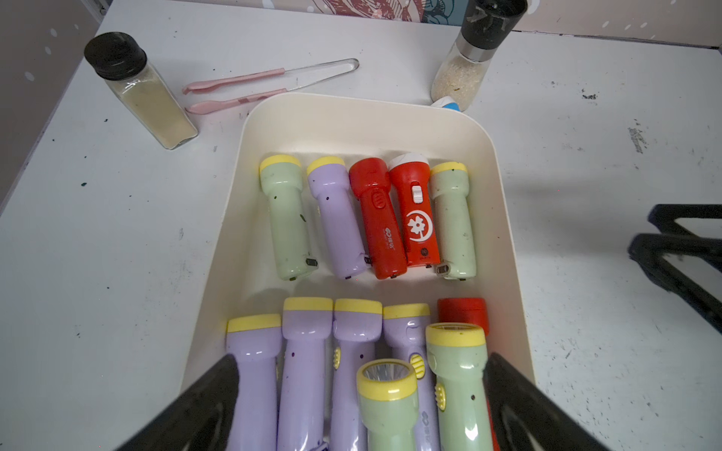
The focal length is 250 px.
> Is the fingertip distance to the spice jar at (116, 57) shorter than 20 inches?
yes
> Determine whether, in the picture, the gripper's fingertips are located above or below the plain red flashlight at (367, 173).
below
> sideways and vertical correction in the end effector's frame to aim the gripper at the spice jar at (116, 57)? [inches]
8.6 to the left and 4.3 up
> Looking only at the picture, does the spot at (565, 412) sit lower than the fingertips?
yes
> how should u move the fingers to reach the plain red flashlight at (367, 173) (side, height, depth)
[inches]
0.3 to the right, 0.3 up and 8.0 forward
